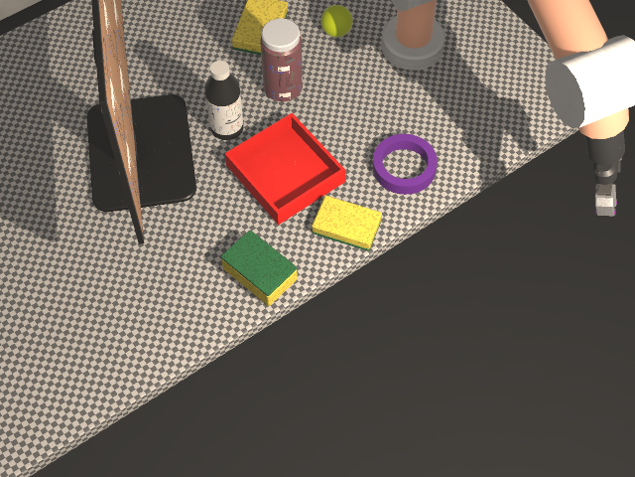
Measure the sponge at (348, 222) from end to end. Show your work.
True size ≈ 9.9 cm
Edge pixels: (317, 213), (376, 232)
Apparent size = √((376 - 317)² + (232 - 213)²) = 62 px
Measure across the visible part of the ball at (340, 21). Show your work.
True size ≈ 5.3 cm
Edge pixels: (321, 21), (351, 21)
Apparent size = 351 - 321 = 30 px
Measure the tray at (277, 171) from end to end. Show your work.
True size ≈ 14.5 cm
Edge pixels: (249, 190), (321, 144)
Apparent size = √((321 - 249)² + (190 - 144)²) = 85 px
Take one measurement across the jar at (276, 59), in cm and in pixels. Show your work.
True size ≈ 6.4 cm
Edge pixels: (262, 60), (300, 59)
Apparent size = √((300 - 262)² + (60 - 59)²) = 38 px
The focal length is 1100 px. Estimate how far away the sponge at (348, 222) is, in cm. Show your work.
Distance = focal length · true size / apparent size = 1100 · 9.9 / 62 = 175.6 cm
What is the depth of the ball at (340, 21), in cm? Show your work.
Distance = focal length · true size / apparent size = 1100 · 5.3 / 30 = 194.3 cm
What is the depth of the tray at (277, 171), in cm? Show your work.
Distance = focal length · true size / apparent size = 1100 · 14.5 / 85 = 187.6 cm
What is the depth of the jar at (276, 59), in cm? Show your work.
Distance = focal length · true size / apparent size = 1100 · 6.4 / 38 = 185.3 cm
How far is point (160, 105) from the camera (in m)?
1.887
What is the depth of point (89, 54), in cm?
196.0
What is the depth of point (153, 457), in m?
2.495
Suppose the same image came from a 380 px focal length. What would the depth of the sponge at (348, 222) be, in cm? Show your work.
Distance = focal length · true size / apparent size = 380 · 9.9 / 62 = 60.7 cm
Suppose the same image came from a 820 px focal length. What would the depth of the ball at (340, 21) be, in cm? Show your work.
Distance = focal length · true size / apparent size = 820 · 5.3 / 30 = 144.9 cm
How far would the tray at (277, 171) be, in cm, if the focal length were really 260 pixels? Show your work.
Distance = focal length · true size / apparent size = 260 · 14.5 / 85 = 44.4 cm
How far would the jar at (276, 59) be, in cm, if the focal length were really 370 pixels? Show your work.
Distance = focal length · true size / apparent size = 370 · 6.4 / 38 = 62.3 cm
